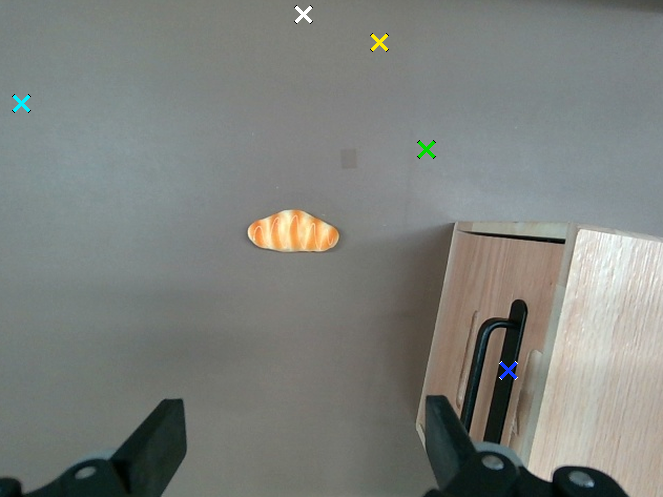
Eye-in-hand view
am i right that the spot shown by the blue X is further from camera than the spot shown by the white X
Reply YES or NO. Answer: NO
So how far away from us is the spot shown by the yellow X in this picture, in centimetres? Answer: 62.2
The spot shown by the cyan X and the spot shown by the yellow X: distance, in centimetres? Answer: 55.8
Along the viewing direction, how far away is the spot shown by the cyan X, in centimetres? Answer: 62.9
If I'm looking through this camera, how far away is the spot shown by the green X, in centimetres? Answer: 63.1
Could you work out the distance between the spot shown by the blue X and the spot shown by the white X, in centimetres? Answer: 56.7
